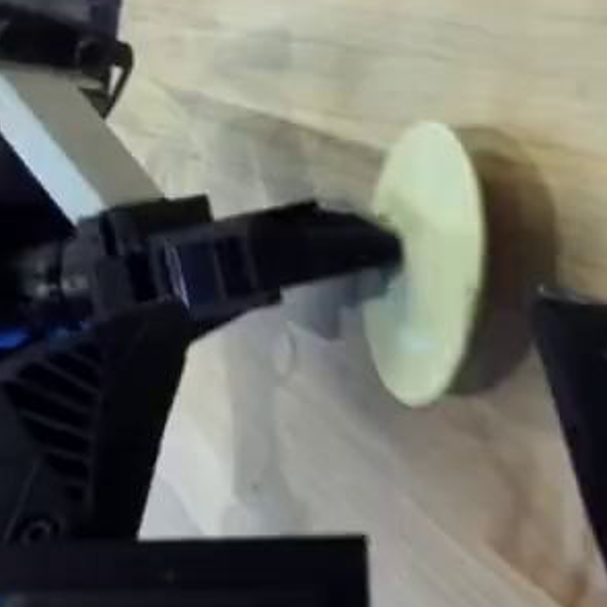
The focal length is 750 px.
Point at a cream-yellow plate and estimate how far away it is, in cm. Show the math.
Location: (420, 313)
Edge pixels: (415, 404), (437, 125)
Size in pixels = sqrt((437 - 415)^2 + (404 - 125)^2) = 280 px
Physical size: about 11.2 cm
Distance from the camera = focal length * physical size / size in pixels = 750 * 11.2 / 280 = 30.0 cm
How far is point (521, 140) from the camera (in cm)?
29.7
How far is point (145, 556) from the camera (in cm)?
10.0
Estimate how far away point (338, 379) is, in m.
0.385
